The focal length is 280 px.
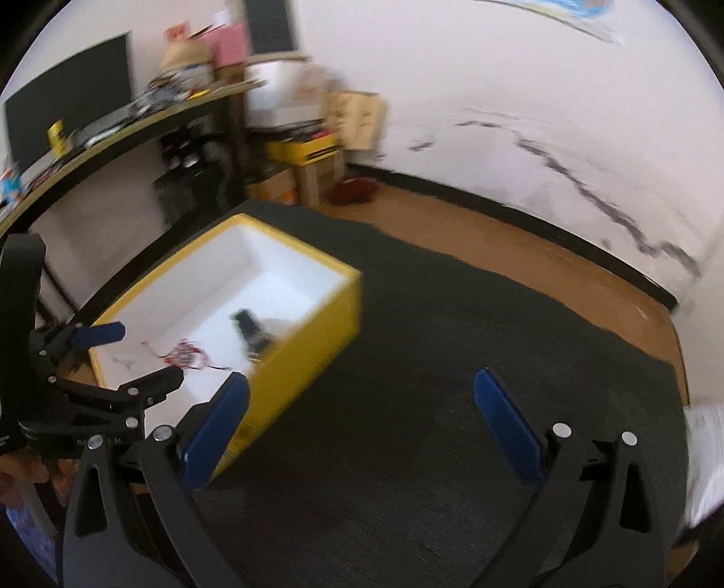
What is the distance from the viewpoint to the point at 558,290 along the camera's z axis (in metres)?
1.081

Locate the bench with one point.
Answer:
(452, 332)

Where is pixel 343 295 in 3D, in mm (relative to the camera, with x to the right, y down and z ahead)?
(-22, -1, 295)

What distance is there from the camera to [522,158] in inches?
44.78

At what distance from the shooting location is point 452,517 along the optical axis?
0.215 m

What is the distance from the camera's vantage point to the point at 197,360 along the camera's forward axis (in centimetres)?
34.0

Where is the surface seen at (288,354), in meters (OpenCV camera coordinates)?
(-0.072, 0.056, 0.253)

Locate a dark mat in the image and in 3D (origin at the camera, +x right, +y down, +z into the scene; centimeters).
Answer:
(453, 362), at (11.9, 8.8, 35.0)

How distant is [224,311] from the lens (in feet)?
1.312

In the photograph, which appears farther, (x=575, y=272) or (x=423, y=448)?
(x=575, y=272)

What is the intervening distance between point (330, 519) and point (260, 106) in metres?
1.461

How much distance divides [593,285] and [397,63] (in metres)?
1.581

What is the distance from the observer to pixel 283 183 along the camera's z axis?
3.914 feet

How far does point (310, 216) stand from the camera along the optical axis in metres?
0.596

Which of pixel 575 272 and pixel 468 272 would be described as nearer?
pixel 468 272

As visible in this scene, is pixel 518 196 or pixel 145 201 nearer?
pixel 145 201

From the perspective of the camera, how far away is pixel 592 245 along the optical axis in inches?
45.90

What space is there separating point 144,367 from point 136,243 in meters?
1.139

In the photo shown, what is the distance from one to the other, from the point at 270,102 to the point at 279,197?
47.7 cm
